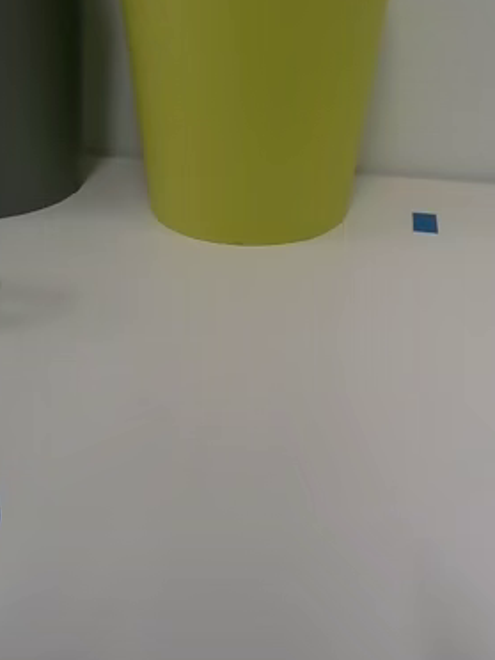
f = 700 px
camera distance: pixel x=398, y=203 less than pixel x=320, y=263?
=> no
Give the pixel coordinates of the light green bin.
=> x=259, y=59
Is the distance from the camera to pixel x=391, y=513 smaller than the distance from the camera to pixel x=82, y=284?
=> yes
